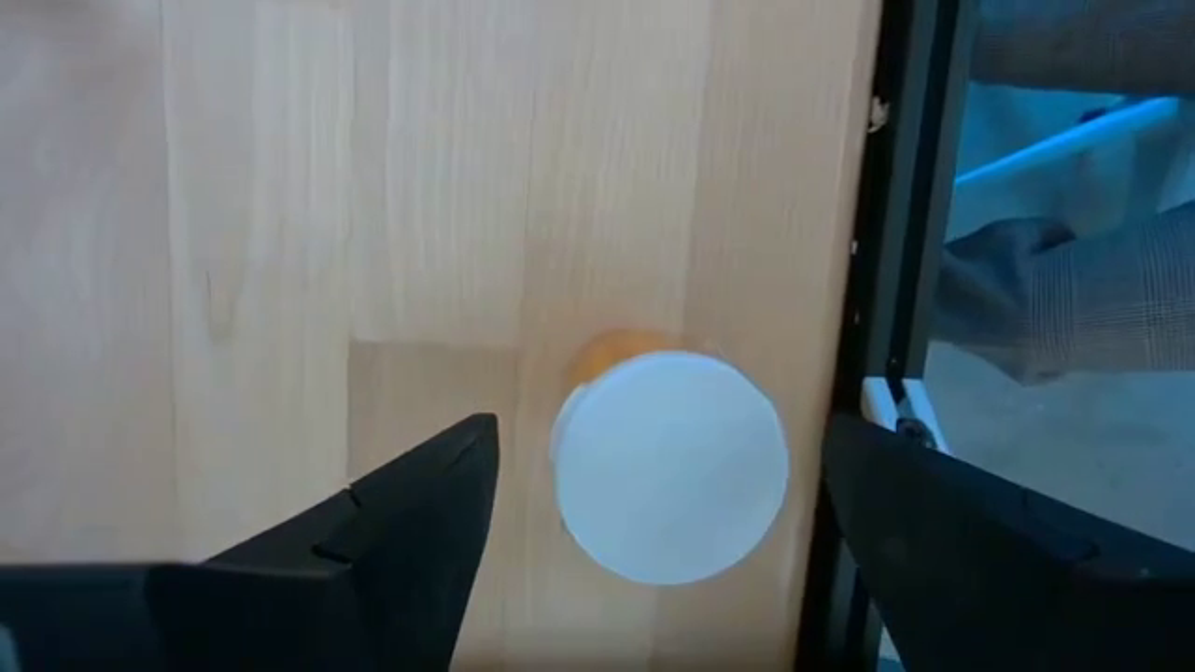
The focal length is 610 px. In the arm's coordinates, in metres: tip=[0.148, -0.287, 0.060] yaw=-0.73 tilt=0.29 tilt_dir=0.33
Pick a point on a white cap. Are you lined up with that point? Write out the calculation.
White cap: pixel (674, 465)
Going straight down, the gripper lands at: (658, 447)
Offset right in the picture ≈ 0.003 m
Offset up in the picture ≈ -0.003 m
Picture right, in the arm's axes = (cos(yaw), sin(yaw)) = (cos(-0.73), sin(-0.73)) = (0.745, -0.667)
Picture up, in the arm's axes = (-sin(yaw), cos(yaw)) = (0.667, 0.745)
Move = offset right × picture right + offset up × picture up = 0.003 × (0.745, -0.667) + (-0.003) × (0.667, 0.745) = (0.000, -0.004) m
New position = tip + move = (0.148, -0.287) + (0.000, -0.004) = (0.148, -0.291) m
Length of the move = √(0.000² + (-0.004)²) = 0.004 m
Lined up (within 0.02 m)? 0.004 < 0.02, so yes
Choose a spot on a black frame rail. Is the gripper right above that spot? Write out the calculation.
Black frame rail: pixel (897, 223)
Going straight down, the gripper lands at: (658, 447)
Offset right in the picture ≈ 0.085 m
Offset up in the picture ≈ 0.047 m
Picture right, in the arm's axes = (cos(yaw), sin(yaw)) = (cos(-0.73), sin(-0.73)) = (0.745, -0.667)
Picture up, in the arm's axes = (-sin(yaw), cos(yaw)) = (0.667, 0.745)
Move = offset right × picture right + offset up × picture up = 0.085 × (0.745, -0.667) + 0.047 × (0.667, 0.745) = (0.095, -0.022) m
New position = tip + move = (0.148, -0.287) + (0.095, -0.022) = (0.243, -0.309) m
Length of the move = √(0.095² + (-0.022)²) = 0.098 m
Lined up (within 0.02 m)? 0.098 ≥ 0.02, so no
